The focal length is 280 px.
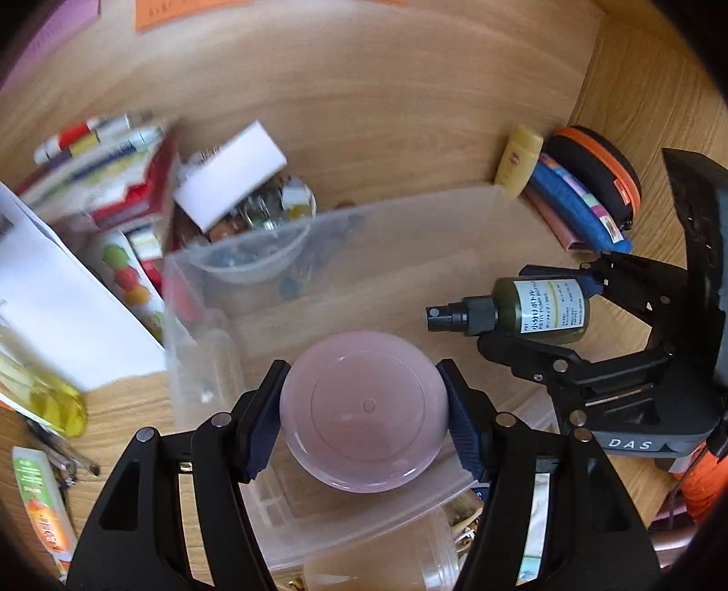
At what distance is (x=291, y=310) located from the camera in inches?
8.24

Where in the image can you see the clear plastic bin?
(410, 237)

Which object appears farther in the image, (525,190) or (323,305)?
(525,190)

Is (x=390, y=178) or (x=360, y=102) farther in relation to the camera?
(x=390, y=178)

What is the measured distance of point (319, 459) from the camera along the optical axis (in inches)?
3.11

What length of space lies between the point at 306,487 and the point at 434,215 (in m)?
0.216

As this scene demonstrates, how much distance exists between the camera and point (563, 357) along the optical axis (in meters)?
0.103

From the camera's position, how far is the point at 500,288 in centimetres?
14.6

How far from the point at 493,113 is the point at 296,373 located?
1.208 feet

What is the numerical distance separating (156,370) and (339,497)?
0.524 feet

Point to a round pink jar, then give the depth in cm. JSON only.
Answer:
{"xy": [364, 412], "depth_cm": 8.7}

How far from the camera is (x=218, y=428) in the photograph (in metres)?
0.068

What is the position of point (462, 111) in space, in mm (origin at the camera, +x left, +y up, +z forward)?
(-113, 212, 259)

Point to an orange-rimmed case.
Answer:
(601, 164)

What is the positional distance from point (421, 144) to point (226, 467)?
324 millimetres

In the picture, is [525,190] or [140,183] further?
[525,190]

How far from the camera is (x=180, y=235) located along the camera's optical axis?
0.155 m

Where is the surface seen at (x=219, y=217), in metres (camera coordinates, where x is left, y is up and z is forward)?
(0.095, 0.051, 0.161)

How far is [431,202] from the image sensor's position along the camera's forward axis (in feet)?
0.656

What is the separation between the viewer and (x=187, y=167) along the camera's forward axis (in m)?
0.157
